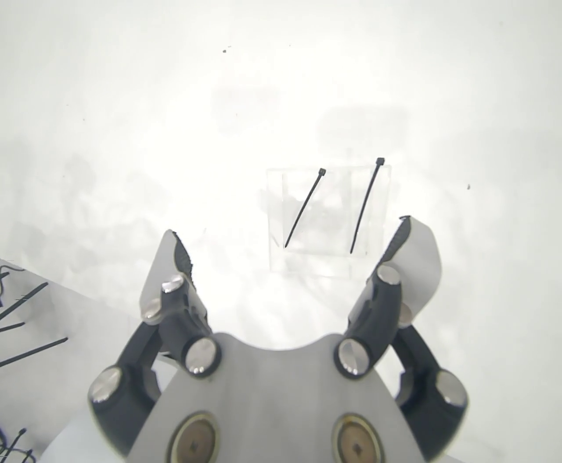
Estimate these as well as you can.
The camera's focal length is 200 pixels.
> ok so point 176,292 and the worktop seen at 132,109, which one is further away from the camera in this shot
The worktop seen at 132,109
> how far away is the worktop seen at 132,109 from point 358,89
0.235 meters
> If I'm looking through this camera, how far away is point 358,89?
0.163 meters
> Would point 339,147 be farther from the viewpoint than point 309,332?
Nope
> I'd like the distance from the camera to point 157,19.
0.181 meters
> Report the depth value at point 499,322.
0.182 meters
